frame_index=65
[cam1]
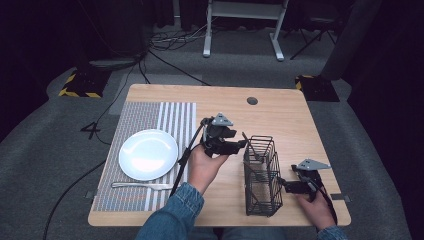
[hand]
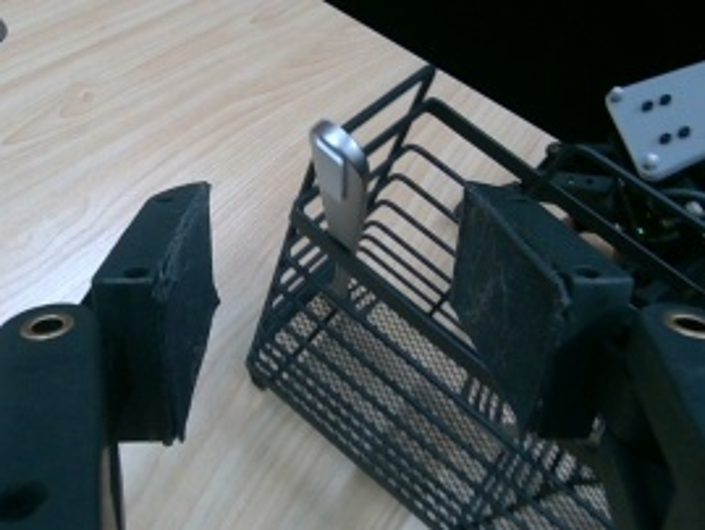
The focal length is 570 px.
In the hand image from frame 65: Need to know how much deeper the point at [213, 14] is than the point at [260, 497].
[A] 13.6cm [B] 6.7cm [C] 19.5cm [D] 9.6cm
[C]
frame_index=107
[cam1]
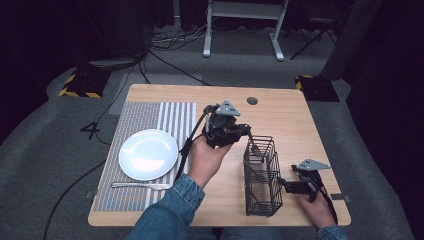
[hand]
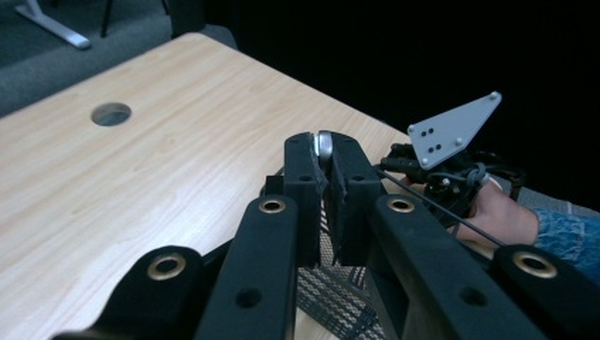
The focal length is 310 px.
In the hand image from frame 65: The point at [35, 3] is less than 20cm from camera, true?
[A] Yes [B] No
[B]
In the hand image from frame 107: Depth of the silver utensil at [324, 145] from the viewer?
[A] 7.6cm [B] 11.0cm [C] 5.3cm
[B]
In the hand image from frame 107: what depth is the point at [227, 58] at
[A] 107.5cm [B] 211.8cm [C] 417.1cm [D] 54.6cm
[D]
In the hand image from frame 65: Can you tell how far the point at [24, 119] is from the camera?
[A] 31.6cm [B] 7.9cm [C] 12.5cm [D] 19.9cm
[A]
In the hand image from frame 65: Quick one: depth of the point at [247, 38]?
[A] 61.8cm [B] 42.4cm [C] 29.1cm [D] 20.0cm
[B]
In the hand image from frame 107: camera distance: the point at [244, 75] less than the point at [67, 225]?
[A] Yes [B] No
[B]
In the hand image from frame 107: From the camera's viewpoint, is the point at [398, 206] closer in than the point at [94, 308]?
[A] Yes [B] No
[A]
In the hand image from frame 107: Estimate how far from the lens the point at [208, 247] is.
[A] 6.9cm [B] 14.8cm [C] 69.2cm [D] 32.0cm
[D]
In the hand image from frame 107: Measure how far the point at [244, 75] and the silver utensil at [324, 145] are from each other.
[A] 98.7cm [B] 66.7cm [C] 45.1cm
[C]
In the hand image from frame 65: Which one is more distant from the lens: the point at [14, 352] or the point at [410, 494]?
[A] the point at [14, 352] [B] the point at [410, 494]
[B]
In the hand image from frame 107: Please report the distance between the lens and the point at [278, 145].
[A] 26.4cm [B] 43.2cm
[B]
